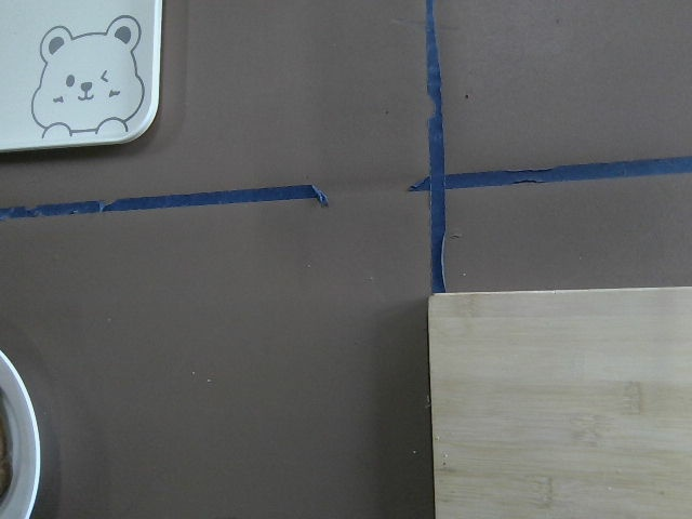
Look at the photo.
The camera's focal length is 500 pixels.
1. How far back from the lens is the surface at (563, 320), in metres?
0.299 metres
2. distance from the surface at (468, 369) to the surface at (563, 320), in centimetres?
6.4 centimetres
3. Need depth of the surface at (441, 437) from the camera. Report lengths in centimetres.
31.1 centimetres
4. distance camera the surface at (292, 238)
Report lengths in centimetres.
36.1 centimetres
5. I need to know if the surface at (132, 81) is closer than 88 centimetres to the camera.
yes
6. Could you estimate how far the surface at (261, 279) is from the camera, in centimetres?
36.5 centimetres
